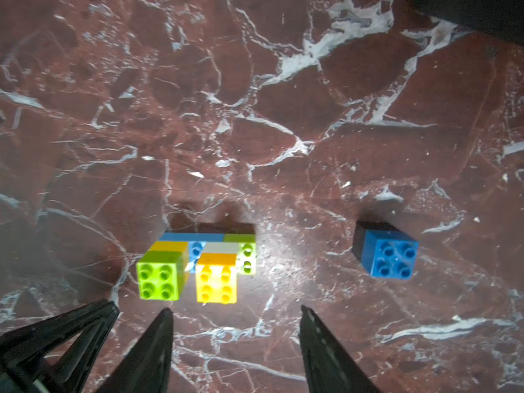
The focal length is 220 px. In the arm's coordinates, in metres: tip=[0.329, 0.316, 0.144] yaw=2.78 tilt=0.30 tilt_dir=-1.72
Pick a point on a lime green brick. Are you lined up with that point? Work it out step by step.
Lime green brick: at (161, 273)
Spot straight below the gripper: (245, 223)
Offset right in the image ≈ -0.065 m
Offset up in the image ≈ -0.023 m
Image right, in the arm's axes = (cos(yaw), sin(yaw)) = (cos(2.78), sin(2.78)) = (-0.935, 0.354)
Image up, in the arm's axes = (-sin(yaw), cos(yaw)) = (-0.354, -0.935)
Move = offset right × image right + offset up × image up = -0.065 × (-0.935, 0.354) + (-0.023) × (-0.354, -0.935) = (0.069, -0.002) m
Goal = tip + move = (0.329, 0.316) + (0.069, -0.002) = (0.398, 0.314) m
Distance to move = √(0.069² + (-0.002)²) = 0.069 m
Lined up (within 0.02 m)? 0.069 ≥ 0.02, so no
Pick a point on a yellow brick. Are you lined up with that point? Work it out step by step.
Yellow brick: at (215, 271)
Spot straight below the gripper: (245, 223)
Offset right in the image ≈ -0.021 m
Offset up in the image ≈ -0.020 m
Image right, in the arm's axes = (cos(yaw), sin(yaw)) = (cos(2.78), sin(2.78)) = (-0.935, 0.354)
Image up, in the arm's axes = (-sin(yaw), cos(yaw)) = (-0.354, -0.935)
Move = offset right × image right + offset up × image up = -0.021 × (-0.935, 0.354) + (-0.020) × (-0.354, -0.935) = (0.027, 0.011) m
Goal = tip + move = (0.329, 0.316) + (0.027, 0.011) = (0.356, 0.327) m
Distance to move = √(0.027² + 0.011²) = 0.029 m
Lined up (within 0.02 m)? 0.029 ≥ 0.02, so no
